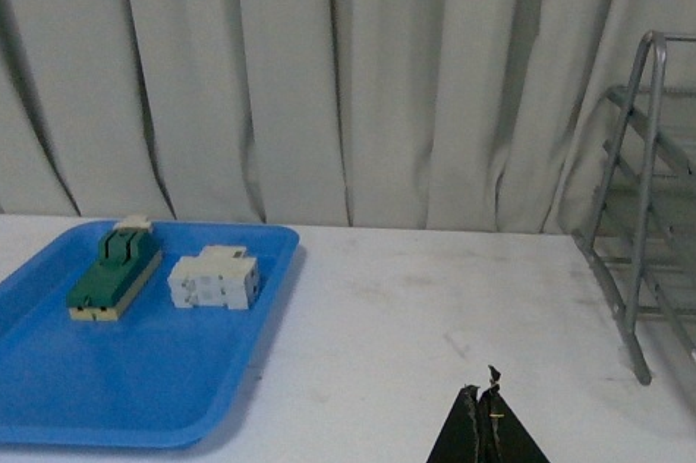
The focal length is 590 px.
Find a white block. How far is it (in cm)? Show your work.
Position in the image: (216, 279)
Endpoints: (170, 276), (258, 278)
Size in the image = √((258 - 170)² + (278 - 276)²) = 88 px
Real size ≈ 8.2 cm
Depth = focal length · real size / size in the image = 590 · 8.2 / 88 = 55.0 cm
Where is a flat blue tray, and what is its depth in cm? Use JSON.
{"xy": [37, 375], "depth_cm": 48.8}
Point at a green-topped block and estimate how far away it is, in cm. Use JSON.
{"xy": [113, 270], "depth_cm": 57.1}
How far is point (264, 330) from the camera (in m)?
0.551
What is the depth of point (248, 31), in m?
0.594
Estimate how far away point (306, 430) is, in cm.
44.5
